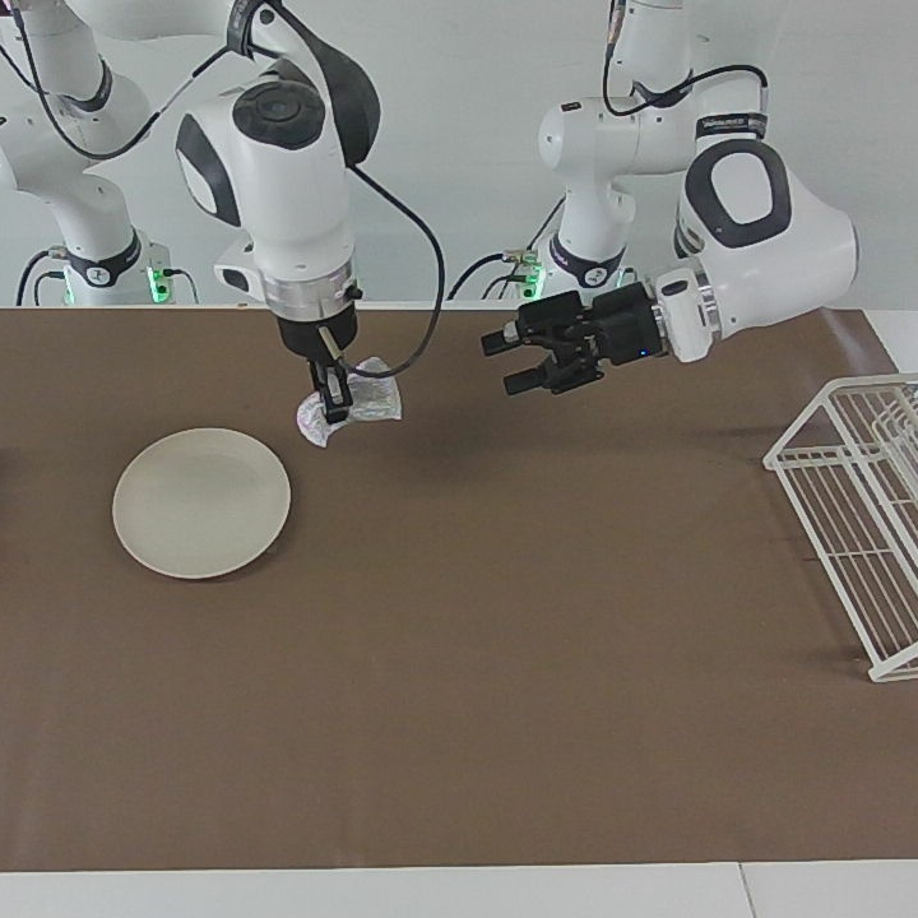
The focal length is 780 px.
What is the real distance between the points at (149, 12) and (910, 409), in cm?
96.7
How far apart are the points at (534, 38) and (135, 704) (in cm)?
141.4
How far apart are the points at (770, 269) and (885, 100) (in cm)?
136.6
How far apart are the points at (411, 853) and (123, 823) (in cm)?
29.7
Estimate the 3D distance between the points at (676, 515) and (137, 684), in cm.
70.9
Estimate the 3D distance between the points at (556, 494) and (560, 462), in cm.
5.3
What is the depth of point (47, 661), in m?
0.903
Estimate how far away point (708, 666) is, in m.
0.910
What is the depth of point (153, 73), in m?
1.554
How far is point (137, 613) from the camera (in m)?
0.942
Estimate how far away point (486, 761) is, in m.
0.849
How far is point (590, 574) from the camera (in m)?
0.983
